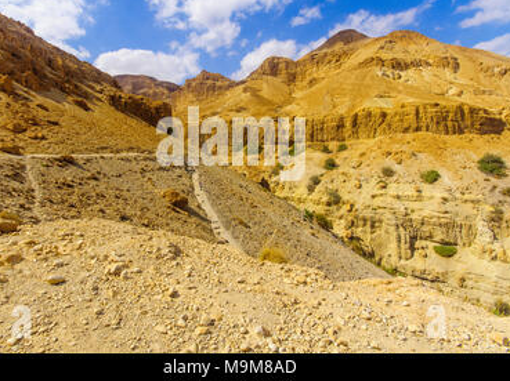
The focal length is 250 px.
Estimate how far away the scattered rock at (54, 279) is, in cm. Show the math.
Edges: (45, 280), (66, 280)
Real size: about 37.1 cm
Size in the image = 66 - 45 = 21 px
Distance from the camera = focal length * real size / size in the image = 250 * 37.1 / 21 = 441.7 cm
